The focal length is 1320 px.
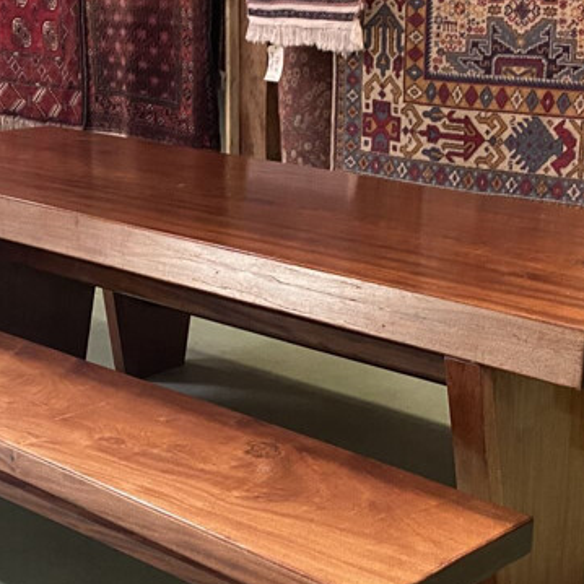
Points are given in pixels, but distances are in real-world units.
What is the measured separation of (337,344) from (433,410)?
3.20 ft

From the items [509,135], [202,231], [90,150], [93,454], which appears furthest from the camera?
[509,135]

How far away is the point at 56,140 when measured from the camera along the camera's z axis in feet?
11.8

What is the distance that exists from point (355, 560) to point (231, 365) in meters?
2.19

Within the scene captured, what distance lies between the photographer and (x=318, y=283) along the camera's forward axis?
2178 millimetres

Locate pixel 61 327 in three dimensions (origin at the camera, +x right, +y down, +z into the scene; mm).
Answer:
(-637, 99, 3636)

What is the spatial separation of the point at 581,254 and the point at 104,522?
3.09 ft

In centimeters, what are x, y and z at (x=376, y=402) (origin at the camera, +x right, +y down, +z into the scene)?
(23, 30, 360)

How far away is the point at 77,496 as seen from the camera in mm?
2037

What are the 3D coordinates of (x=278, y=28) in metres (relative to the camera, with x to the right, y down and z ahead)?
(-0.05, -0.90, 4.63)

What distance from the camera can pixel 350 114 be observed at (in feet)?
14.9

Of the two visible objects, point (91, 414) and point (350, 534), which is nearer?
point (350, 534)

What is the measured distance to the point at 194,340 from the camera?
13.6 feet

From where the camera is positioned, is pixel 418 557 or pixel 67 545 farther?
pixel 67 545

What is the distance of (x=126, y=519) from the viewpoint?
76.7 inches

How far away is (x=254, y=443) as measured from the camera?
214cm

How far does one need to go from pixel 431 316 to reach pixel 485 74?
226 centimetres

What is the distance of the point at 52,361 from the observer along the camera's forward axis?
258 cm

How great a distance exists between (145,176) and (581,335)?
1.49 m

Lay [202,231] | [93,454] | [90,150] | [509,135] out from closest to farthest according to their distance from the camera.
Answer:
1. [93,454]
2. [202,231]
3. [90,150]
4. [509,135]

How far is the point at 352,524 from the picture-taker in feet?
6.06

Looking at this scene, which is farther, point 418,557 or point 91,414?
point 91,414

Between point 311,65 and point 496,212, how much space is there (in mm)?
2079
